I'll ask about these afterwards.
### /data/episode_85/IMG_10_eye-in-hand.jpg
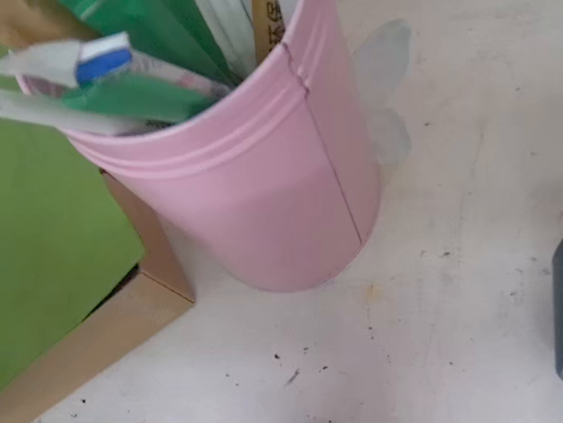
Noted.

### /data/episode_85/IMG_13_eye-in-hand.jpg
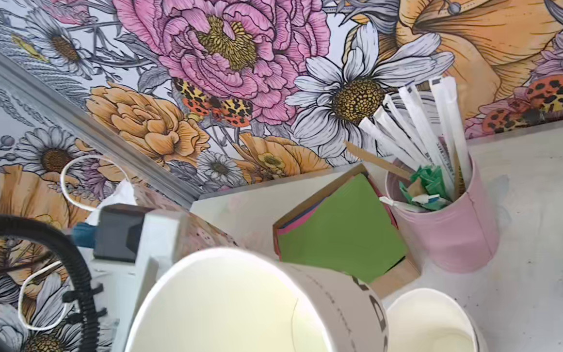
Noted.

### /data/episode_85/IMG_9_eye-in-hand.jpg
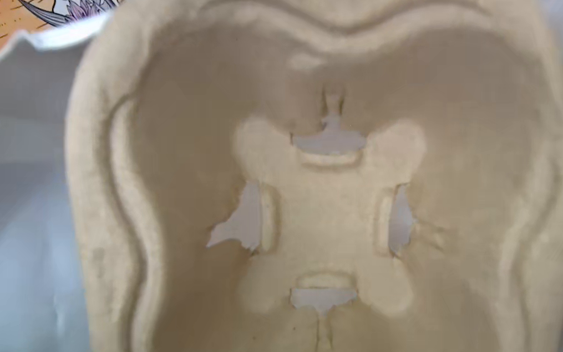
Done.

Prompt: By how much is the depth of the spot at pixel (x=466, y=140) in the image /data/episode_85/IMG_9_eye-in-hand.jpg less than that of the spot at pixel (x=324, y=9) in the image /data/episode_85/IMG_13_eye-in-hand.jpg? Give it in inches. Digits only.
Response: 14.6

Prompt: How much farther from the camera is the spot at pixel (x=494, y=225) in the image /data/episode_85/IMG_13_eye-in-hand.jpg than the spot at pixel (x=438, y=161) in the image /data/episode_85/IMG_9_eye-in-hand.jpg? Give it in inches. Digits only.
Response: 10.8

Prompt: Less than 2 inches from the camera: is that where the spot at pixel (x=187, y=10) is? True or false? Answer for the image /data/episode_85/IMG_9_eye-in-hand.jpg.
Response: False

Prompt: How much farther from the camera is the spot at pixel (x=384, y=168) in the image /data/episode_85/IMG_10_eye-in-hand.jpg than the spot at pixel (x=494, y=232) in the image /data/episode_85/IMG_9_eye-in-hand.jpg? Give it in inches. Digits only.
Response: 9.1

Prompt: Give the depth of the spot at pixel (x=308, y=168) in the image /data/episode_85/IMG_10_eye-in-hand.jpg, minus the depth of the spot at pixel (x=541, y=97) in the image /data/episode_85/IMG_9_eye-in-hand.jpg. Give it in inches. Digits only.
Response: 5.2

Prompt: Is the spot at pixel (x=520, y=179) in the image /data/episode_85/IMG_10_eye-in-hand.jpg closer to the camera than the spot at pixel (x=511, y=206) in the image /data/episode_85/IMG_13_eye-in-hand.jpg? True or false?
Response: True

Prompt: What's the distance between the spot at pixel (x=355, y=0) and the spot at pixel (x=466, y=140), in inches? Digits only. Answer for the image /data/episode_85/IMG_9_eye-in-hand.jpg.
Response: 1.5

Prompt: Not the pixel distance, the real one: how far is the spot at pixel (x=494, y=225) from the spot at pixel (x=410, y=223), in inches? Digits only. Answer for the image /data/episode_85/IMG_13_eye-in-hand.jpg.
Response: 4.7

